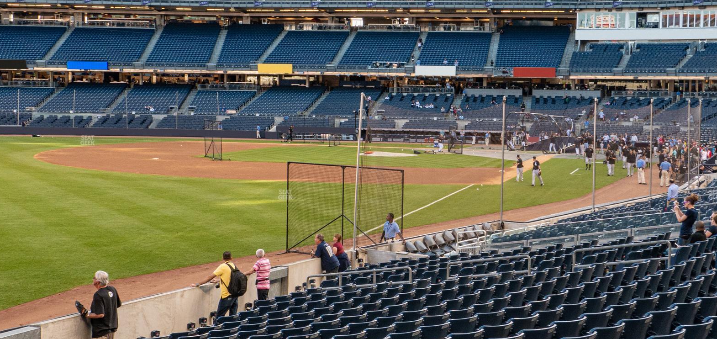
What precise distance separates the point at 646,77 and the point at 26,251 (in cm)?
5978

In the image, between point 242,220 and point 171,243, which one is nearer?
point 171,243

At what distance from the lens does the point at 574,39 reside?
254 feet

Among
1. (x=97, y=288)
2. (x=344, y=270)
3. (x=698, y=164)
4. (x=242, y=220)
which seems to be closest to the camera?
(x=97, y=288)

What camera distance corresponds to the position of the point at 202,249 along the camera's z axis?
22.2m

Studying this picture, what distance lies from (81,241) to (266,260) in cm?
930

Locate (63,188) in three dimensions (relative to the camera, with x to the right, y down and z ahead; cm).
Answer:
(-1246, 77, 3377)

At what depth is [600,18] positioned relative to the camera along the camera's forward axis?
75178 millimetres

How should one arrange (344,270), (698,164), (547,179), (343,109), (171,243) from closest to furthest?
(344,270) → (171,243) → (698,164) → (547,179) → (343,109)

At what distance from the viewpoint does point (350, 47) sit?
262ft

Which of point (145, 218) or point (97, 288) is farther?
point (145, 218)

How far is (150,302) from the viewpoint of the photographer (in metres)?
14.3

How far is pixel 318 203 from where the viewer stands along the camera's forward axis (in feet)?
98.7

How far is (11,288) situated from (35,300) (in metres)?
1.23

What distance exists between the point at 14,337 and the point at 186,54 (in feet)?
231

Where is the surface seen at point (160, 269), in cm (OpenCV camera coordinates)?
(-489, 247, 1965)

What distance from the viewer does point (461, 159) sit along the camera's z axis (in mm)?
52477

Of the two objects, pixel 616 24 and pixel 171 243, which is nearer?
pixel 171 243

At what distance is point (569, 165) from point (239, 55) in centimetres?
4209

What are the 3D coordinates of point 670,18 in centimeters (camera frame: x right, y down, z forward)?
(2936, -1426, 7223)

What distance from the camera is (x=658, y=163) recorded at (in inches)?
1691

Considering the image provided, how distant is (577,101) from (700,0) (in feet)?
50.0

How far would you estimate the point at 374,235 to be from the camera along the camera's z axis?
24896mm
